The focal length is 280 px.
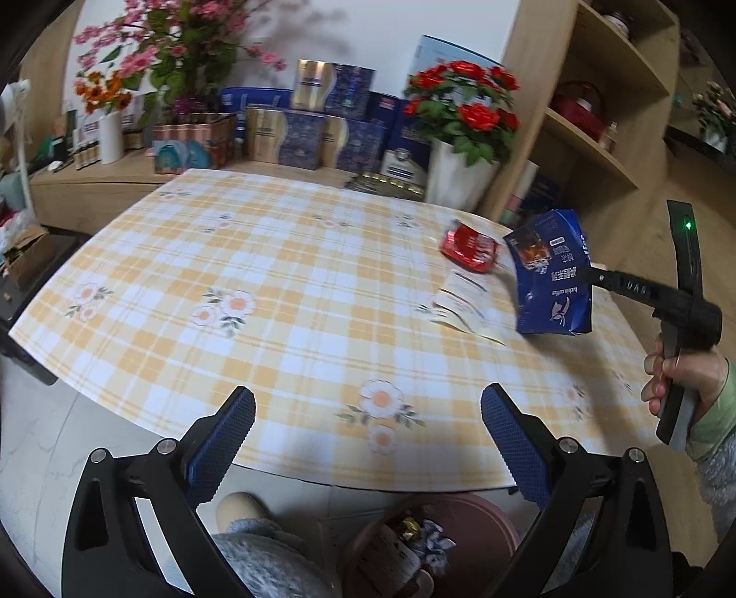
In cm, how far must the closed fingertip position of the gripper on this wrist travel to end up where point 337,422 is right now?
10.4

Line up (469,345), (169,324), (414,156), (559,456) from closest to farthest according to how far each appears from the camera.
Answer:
1. (559,456)
2. (169,324)
3. (469,345)
4. (414,156)

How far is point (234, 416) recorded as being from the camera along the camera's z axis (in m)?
0.088

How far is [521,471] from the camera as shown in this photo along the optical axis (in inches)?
2.72

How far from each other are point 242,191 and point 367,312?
364 millimetres

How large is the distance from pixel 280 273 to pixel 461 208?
0.515m

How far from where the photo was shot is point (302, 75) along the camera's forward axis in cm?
56.7

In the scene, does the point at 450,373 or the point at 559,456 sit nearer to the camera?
the point at 559,456

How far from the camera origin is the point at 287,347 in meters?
0.254

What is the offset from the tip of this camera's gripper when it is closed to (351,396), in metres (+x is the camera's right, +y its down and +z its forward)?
(-0.012, 0.043, 0.104)

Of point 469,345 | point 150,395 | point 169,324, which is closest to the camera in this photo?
point 150,395

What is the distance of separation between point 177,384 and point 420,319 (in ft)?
0.870

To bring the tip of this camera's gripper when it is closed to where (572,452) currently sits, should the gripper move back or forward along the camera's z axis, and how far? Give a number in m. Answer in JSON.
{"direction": "back", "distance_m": 0.074}

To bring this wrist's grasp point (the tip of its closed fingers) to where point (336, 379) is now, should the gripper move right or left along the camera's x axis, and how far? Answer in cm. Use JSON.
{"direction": "left", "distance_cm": 2.6}

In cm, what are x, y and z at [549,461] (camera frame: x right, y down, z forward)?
(5.2, 4.4, 5.9)

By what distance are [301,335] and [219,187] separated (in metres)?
0.400

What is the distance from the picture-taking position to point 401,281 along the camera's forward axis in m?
0.375

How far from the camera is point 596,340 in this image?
414 millimetres

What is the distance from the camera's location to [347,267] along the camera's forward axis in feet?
1.212

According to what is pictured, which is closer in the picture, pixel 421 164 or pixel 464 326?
pixel 464 326

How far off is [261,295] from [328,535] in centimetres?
56.0

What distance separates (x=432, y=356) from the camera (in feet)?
0.951

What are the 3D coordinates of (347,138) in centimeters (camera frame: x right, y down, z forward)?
(-5.2, -48.1, 71.0)

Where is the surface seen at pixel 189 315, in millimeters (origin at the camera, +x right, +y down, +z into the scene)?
(-178, 10, 247)

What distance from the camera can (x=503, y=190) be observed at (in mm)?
587

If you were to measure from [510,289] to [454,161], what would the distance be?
1.082 ft
